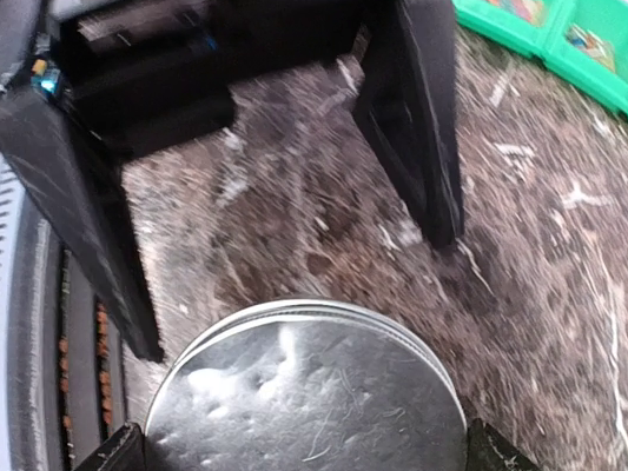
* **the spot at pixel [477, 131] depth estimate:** 319 mm
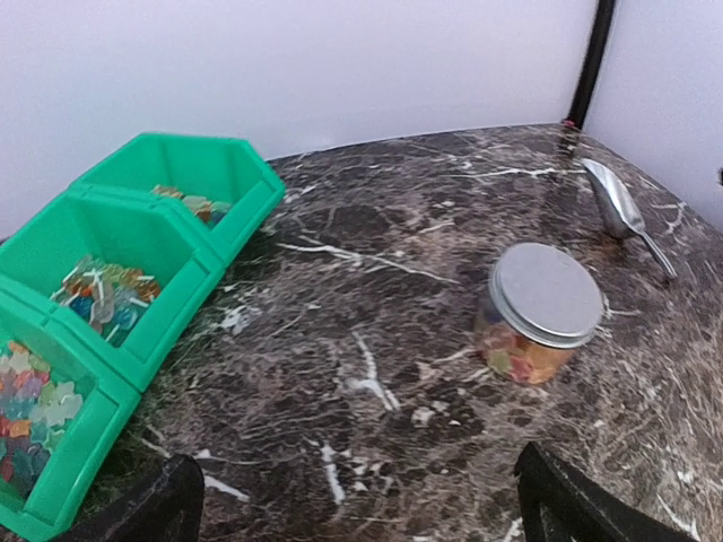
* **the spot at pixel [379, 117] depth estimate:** 542 mm
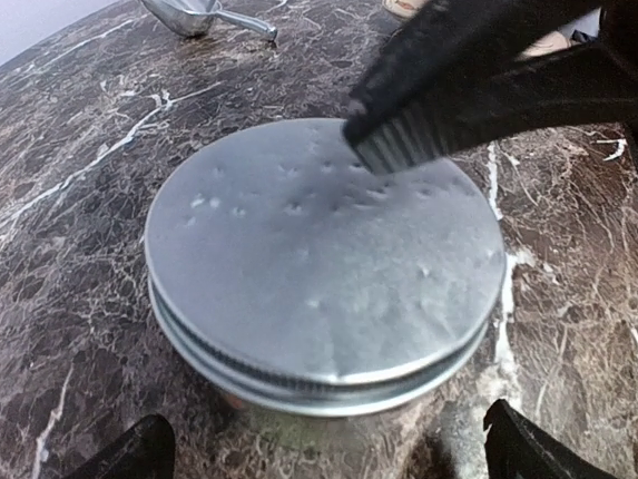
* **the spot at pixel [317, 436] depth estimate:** 112 mm
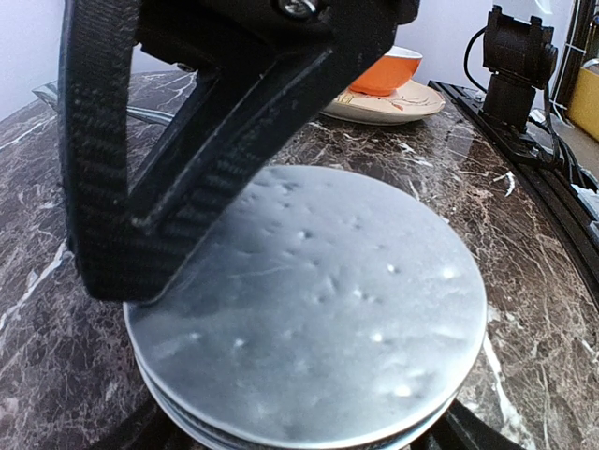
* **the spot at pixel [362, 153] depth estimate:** 258 mm
